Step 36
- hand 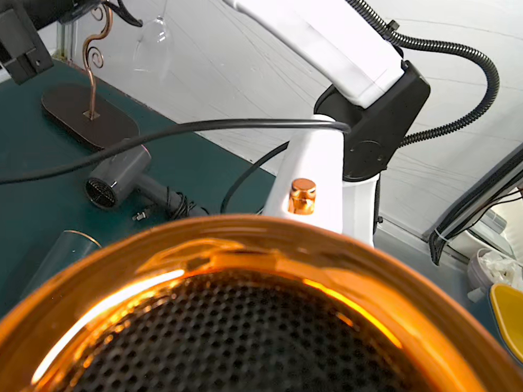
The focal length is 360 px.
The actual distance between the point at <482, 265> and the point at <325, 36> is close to 74 cm.
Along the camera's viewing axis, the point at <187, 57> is 79 cm out.
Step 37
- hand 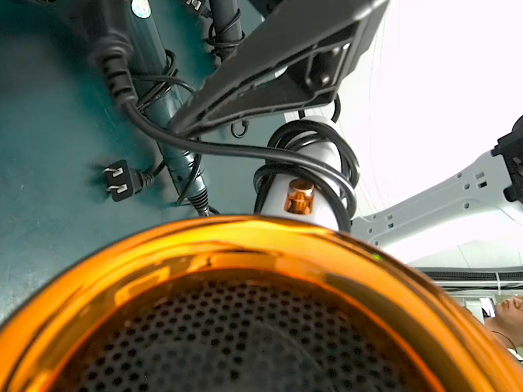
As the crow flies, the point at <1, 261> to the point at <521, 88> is 77 cm.
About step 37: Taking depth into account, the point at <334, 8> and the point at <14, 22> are 20 cm apart.
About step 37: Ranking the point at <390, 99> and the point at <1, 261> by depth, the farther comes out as the point at <390, 99>.
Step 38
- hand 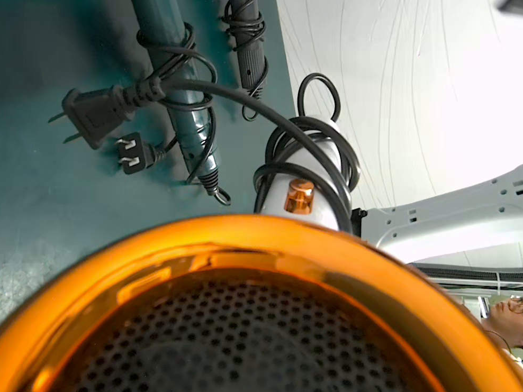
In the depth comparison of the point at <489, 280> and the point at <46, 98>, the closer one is the point at <46, 98>.
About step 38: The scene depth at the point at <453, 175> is 73 cm.
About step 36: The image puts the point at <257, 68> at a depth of 76 cm.
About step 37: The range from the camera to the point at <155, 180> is 32 cm.
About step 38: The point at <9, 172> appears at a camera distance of 19 cm.
